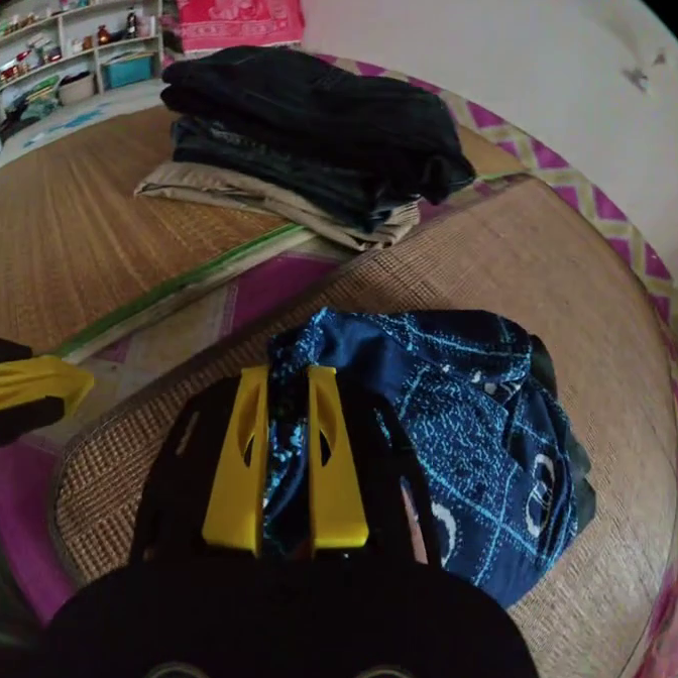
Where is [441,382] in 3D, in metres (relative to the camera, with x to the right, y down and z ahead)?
(0.095, 0.038, 0.255)

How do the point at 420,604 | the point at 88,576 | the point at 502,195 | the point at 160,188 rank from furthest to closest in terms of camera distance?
the point at 502,195 > the point at 160,188 > the point at 88,576 > the point at 420,604

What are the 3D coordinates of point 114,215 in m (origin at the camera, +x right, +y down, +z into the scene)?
(-0.289, -0.176, 0.286)

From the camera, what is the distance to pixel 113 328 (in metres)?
0.210

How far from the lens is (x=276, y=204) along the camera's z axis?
1.002 ft

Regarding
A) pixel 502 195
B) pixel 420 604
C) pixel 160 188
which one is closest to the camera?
pixel 420 604

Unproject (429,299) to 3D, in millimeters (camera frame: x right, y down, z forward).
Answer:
(102, -45, 318)

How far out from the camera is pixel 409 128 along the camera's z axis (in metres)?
0.240

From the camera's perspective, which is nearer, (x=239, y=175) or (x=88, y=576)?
(x=88, y=576)

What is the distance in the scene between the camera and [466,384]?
0.265 metres

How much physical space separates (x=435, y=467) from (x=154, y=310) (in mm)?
284

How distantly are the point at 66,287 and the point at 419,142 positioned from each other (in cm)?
39.9

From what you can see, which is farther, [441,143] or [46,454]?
[441,143]

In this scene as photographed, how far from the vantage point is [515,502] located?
0.712ft

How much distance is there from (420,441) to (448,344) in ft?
0.339

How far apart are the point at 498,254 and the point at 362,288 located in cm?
30.1

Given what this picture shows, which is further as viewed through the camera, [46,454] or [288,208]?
[288,208]

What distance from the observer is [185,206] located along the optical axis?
1.016 ft

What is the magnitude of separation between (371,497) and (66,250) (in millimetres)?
416

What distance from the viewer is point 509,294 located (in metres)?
0.383

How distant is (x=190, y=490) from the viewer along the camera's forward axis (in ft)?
0.198

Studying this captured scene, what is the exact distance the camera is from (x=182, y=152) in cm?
29.2

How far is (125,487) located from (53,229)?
377mm
